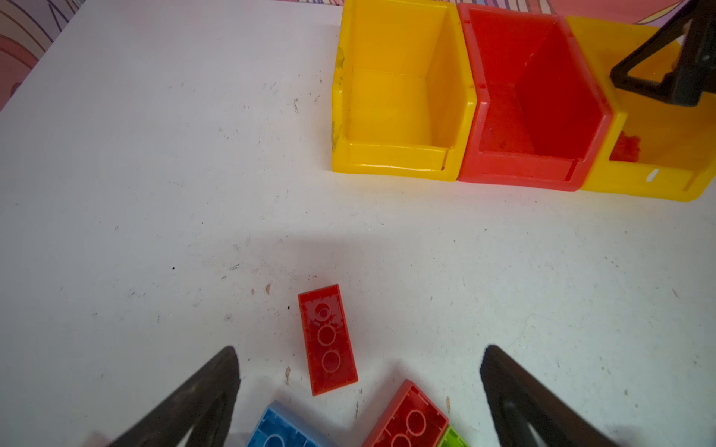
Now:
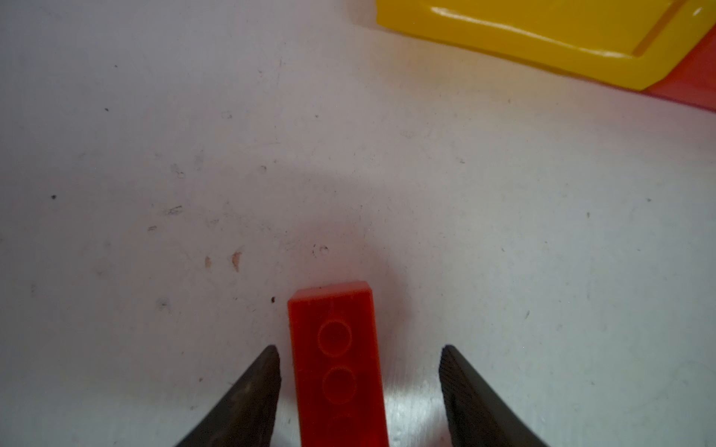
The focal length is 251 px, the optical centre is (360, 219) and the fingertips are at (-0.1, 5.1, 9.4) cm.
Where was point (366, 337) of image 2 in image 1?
[338, 310]
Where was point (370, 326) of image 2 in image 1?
[340, 304]
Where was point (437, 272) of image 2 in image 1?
[377, 281]
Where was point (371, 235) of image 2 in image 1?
[339, 266]
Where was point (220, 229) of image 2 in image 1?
[259, 273]
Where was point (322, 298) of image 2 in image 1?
[314, 291]
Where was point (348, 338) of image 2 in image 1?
[329, 311]
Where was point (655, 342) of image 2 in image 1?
[509, 305]
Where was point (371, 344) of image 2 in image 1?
[341, 313]
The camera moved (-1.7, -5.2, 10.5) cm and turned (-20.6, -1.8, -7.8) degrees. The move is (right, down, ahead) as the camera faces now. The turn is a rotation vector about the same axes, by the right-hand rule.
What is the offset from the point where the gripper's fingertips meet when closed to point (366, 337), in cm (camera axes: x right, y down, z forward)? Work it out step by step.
Match in image 1: (338, 310)
Lens distortion: small
With the camera's turn undone = (338, 310) rotated by (20.6, 1.8, 7.8) degrees = (342, 213)
Shift in y = 213 - 337 = -124 px
Pixels from centre = 213 - 219 = -6 px
Depth = (focal length * move down - pixels from centre * move ahead) / shift = (251 * (-5.2) - (-6) * 10.5) / (-124) = (-1305.2 - (-63)) / (-124) = -1242.2 / (-124) = 10.0 cm
Right of the camera: about 0.3 cm
Down from the camera: about 4.5 cm
From the fingertips = (right, down, depth) - fingertips = (0.3, 4.5, 10.0) - (-0.1, 5.1, 9.4) = (0.4, -0.6, 0.6) cm
If I closed now, would that point be between the fingertips? maybe
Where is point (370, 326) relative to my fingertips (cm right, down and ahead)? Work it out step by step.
Match in image 1: (340, 304)
Lens distortion: small
With the camera's turn undone = (340, 304) rotated by (20.6, 1.8, 7.8) degrees = (344, 208)
Shift in y = 208 - 326 = -118 px
Pixels from centre = 208 - 219 = -11 px
Depth = (focal length * move down - pixels from centre * move ahead) / shift = (251 * (-5.2) - (-11) * 10.5) / (-118) = (-1305.2 - (-115.5)) / (-118) = -1189.7 / (-118) = 10.1 cm
Right of the camera: about 0.4 cm
Down from the camera: about 4.0 cm
From the fingertips = (right, down, depth) - fingertips = (0.4, 4.0, 10.1) - (-0.1, 5.1, 9.4) = (0.5, -1.1, 0.7) cm
If I closed now, would that point be between the fingertips? maybe
